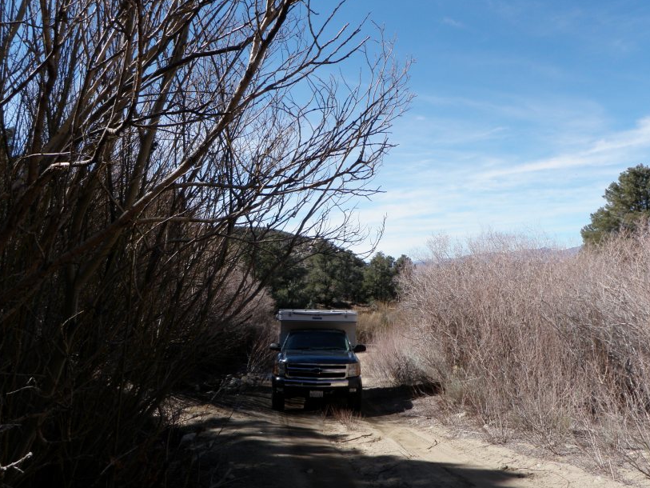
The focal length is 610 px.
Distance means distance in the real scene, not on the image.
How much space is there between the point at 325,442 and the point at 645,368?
513 cm

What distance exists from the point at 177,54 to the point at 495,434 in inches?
314

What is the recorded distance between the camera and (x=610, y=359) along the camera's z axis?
9.98 meters

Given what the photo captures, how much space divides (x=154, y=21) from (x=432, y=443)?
8.28 m

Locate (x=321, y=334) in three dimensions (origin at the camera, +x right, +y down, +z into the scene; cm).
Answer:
(-8, 232, 1564)

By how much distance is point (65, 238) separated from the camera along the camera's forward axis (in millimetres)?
4080

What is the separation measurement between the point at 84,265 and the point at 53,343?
1.95 feet

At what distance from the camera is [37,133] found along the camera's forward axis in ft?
9.03

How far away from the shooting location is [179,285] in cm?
482

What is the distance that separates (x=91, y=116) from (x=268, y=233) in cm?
253

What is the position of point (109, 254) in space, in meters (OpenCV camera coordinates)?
(-1.55, 0.07, 4.41)

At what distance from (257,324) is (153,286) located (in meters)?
15.3

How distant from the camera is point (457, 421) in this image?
11224mm

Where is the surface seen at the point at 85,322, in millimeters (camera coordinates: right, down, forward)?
(-1697, 560, 4349)

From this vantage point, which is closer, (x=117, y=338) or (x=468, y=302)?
(x=117, y=338)

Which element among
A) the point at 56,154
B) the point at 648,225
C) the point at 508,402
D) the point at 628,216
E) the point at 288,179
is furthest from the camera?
the point at 628,216

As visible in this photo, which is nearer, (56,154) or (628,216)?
(56,154)

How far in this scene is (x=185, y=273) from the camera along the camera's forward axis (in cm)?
483

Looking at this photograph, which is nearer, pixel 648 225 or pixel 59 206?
pixel 59 206

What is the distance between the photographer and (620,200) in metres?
34.8

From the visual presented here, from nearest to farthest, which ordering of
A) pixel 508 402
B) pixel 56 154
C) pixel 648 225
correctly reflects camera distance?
pixel 56 154, pixel 508 402, pixel 648 225

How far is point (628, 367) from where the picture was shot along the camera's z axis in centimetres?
957

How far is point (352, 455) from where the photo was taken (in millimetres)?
9180
